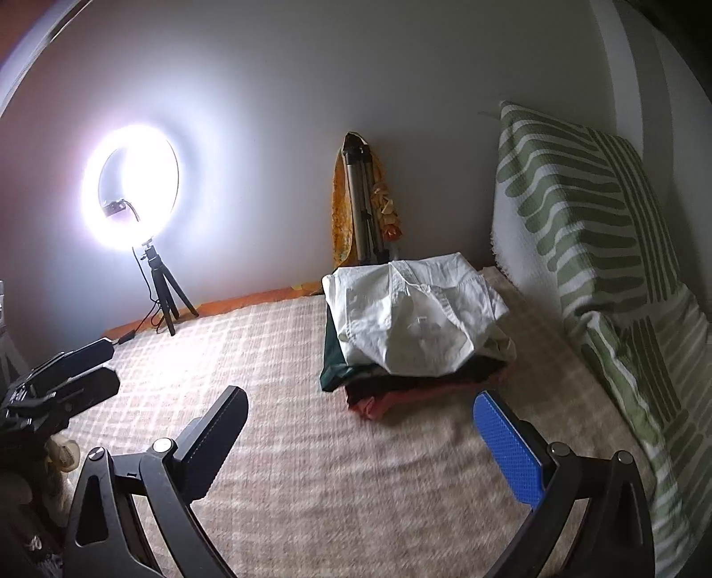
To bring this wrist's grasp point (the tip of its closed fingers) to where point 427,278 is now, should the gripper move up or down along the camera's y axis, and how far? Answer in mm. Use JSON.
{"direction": "up", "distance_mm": 77}

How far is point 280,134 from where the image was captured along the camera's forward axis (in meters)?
0.45

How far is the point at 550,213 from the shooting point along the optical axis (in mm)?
429

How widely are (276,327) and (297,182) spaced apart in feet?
0.96

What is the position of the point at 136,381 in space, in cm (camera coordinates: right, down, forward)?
(-44.9, 15.1, 39.7)

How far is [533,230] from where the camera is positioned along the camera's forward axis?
487 millimetres

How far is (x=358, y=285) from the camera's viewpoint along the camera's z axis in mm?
395

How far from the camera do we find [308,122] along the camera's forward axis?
1.466 feet

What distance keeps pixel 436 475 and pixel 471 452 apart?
1.91 inches

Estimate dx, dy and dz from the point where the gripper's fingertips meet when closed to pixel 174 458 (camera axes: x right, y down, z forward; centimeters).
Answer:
(-5.8, 1.0, -7.0)

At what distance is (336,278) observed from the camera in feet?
1.38

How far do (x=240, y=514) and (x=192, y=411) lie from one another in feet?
0.64

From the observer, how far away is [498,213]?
0.54 m

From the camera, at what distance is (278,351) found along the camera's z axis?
0.44 m

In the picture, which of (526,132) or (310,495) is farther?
(526,132)

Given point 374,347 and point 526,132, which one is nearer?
point 374,347

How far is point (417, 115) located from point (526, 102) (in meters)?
0.30

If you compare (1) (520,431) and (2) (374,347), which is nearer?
(1) (520,431)

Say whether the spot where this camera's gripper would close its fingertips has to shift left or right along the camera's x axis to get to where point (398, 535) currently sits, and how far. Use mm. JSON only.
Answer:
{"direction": "right", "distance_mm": 35}

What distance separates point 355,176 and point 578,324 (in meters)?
0.49

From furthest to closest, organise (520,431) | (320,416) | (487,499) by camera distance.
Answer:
(320,416) > (487,499) > (520,431)

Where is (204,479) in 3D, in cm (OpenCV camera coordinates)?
(-5.2, 5.7, 6.6)

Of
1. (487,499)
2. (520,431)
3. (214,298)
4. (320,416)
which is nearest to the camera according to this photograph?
(520,431)

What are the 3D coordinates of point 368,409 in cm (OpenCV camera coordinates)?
(0.7, 12.4, 31.3)

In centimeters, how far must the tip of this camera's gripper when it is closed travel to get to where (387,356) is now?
17.5

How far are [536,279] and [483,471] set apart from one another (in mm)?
411

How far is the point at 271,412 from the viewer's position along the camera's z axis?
0.34 meters
